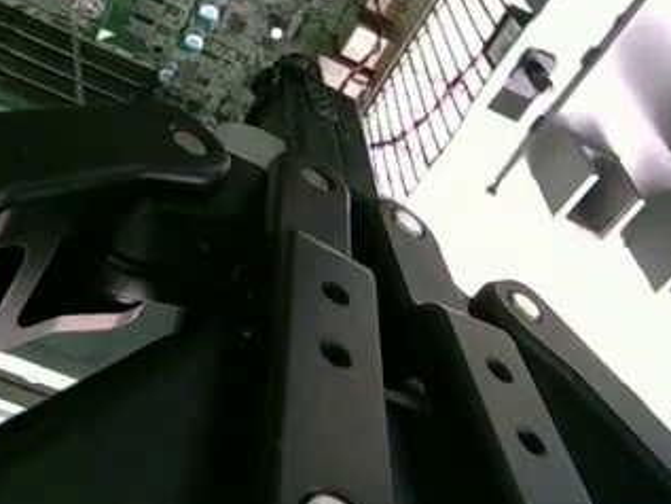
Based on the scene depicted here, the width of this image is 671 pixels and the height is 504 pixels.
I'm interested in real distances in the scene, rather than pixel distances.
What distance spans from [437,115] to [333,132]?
0.366ft

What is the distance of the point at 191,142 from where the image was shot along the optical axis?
114 mm

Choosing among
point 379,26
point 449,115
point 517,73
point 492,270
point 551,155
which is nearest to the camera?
point 517,73

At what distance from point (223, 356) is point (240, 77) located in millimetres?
291

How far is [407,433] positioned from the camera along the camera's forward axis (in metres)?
0.095

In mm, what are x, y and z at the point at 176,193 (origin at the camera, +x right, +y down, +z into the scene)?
(-21, -8, 108)

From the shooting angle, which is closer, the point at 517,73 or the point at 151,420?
the point at 151,420

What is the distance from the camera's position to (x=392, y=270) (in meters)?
0.118

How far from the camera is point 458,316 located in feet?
0.351

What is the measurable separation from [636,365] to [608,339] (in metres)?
0.028

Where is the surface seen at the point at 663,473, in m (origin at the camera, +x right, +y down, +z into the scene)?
(0.038, 0.025, 0.103)

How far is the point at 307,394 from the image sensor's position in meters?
0.079

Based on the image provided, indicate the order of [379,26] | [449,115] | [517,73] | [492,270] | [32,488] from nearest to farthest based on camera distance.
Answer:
[32,488], [517,73], [449,115], [379,26], [492,270]

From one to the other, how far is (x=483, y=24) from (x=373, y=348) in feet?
0.613

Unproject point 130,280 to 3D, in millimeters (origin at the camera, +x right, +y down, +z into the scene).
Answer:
(-27, 4, 109)

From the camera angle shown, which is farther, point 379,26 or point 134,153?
point 379,26

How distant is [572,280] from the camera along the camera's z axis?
1.546 ft

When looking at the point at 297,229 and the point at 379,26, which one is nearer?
the point at 297,229

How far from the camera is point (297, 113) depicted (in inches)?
5.81

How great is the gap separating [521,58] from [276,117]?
0.272 ft

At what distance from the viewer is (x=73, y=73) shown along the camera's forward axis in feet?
1.174

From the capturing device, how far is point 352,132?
153 millimetres

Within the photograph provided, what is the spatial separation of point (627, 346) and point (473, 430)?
0.440 meters
